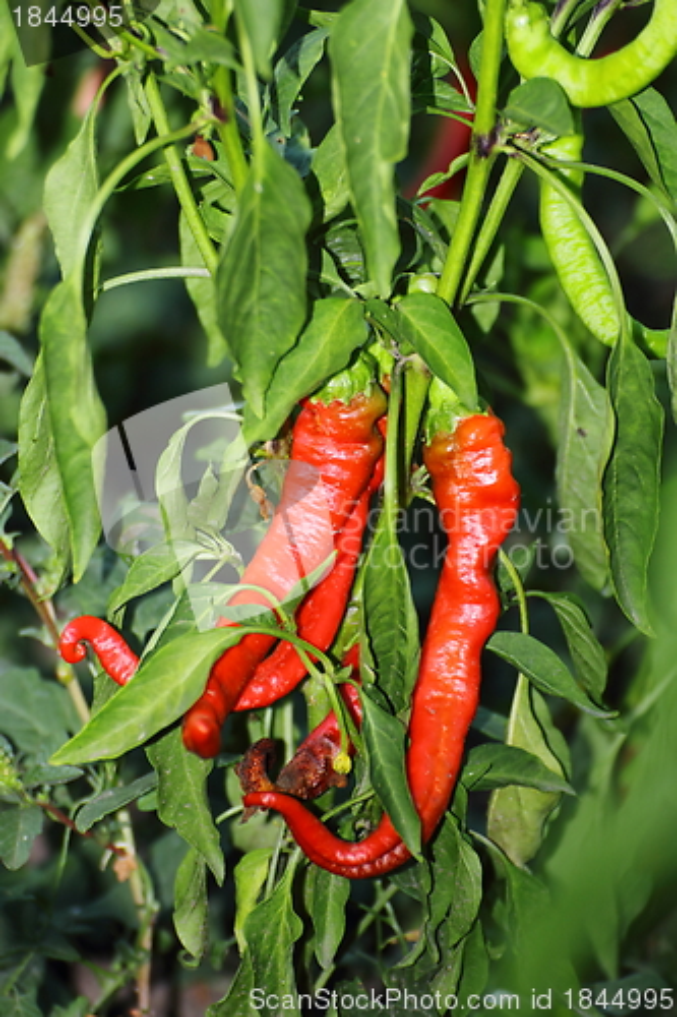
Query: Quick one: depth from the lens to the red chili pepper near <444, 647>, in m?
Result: 0.541m
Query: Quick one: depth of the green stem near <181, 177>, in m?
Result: 0.494m
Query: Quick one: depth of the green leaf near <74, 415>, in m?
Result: 0.436m
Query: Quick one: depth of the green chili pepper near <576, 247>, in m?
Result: 0.534m
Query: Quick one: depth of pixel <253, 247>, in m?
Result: 0.440m
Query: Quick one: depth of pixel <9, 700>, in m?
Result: 0.724m
